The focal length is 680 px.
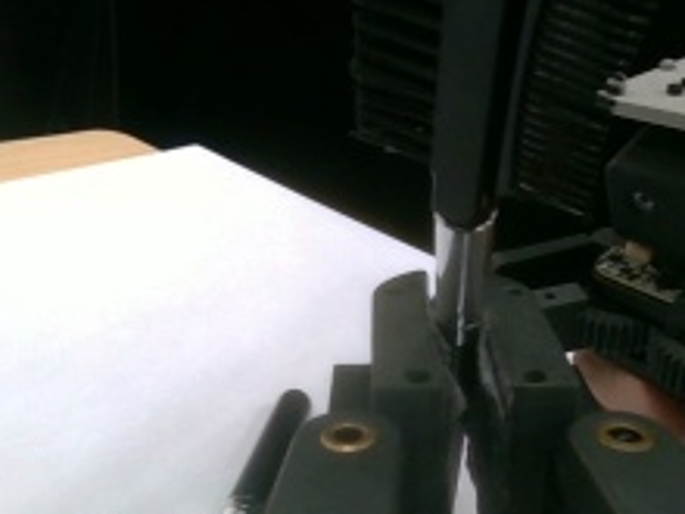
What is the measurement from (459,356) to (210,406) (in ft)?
0.81

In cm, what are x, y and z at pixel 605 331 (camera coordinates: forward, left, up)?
(20.4, -8.2, -2.3)

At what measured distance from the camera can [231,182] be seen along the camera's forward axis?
0.57m

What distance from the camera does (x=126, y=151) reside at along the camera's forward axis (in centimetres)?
61.6

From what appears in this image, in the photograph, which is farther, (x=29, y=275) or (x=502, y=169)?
(x=29, y=275)

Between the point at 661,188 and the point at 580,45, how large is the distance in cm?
13.3

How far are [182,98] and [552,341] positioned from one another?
1.33 m

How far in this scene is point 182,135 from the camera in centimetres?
136.1

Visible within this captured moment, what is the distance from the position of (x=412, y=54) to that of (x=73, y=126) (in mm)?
1472

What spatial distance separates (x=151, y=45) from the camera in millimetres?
1341

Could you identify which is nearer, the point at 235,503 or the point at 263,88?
the point at 235,503

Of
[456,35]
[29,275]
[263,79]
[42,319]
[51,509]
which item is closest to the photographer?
[456,35]

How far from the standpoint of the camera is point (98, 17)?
134.3cm

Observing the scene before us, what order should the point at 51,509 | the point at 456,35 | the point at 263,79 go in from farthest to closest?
the point at 263,79 → the point at 51,509 → the point at 456,35

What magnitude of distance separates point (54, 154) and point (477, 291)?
1.826ft

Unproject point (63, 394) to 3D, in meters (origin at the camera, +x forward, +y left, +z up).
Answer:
(0.301, 0.122, -0.060)

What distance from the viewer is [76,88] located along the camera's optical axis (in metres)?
1.38

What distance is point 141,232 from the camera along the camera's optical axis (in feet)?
1.48

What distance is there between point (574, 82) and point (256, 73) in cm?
118.6

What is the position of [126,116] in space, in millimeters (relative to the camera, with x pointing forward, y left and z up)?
(1441, 445, 289)

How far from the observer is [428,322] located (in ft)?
0.30

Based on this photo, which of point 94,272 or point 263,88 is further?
point 263,88

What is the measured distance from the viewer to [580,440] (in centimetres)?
6.8
